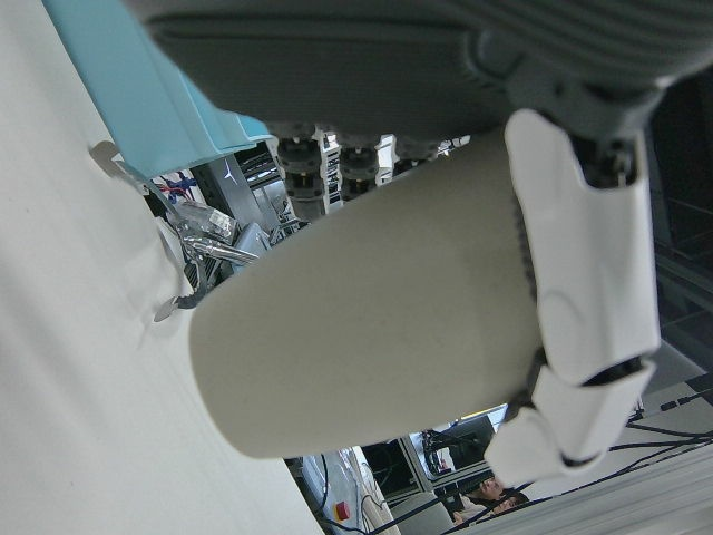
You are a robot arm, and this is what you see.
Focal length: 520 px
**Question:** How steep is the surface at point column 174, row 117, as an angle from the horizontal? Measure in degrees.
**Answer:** Around 84 degrees

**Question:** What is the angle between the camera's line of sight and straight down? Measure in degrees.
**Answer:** Around 84 degrees

